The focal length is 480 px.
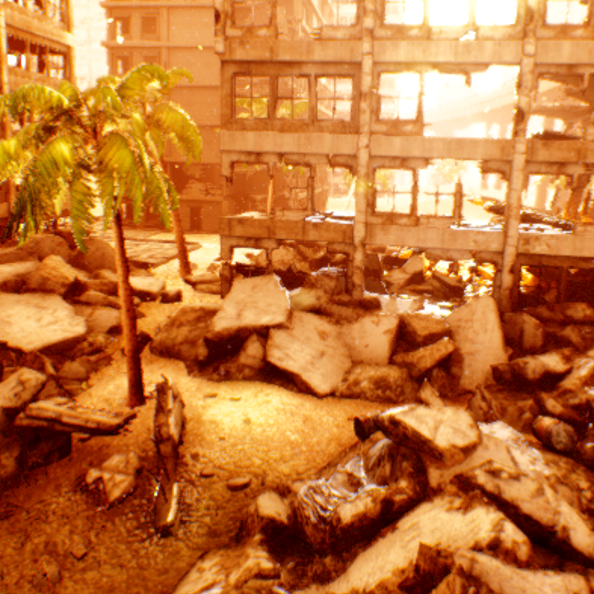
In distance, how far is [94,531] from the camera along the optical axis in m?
9.42

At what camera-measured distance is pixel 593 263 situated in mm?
15069

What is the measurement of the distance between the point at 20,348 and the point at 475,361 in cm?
1363

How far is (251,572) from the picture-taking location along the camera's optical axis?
7779 mm

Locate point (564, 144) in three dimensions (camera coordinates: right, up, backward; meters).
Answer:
(8.48, 4.85, -14.14)

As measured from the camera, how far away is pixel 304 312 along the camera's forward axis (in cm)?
1595

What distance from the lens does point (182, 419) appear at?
38.2 ft

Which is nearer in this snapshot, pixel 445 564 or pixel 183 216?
pixel 445 564

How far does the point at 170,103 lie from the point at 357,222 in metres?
13.8

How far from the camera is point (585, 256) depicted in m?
14.9

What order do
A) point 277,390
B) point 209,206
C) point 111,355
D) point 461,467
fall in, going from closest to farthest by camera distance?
point 461,467 < point 277,390 < point 111,355 < point 209,206

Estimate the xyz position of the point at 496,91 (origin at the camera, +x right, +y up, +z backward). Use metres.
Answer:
(32.50, 33.53, -72.45)

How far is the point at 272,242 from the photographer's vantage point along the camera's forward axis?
676 inches

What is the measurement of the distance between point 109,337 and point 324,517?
1191 centimetres

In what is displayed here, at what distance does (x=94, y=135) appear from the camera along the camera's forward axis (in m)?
12.7

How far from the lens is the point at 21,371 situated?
502 inches

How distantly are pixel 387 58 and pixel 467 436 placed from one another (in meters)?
11.6

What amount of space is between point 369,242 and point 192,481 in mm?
9347

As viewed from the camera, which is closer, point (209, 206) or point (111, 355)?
point (111, 355)

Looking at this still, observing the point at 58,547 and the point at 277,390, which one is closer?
the point at 58,547

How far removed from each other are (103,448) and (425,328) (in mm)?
8803

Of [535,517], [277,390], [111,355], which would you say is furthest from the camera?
[111,355]

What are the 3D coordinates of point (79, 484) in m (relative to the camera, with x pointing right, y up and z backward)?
(-4.29, -3.63, -10.67)
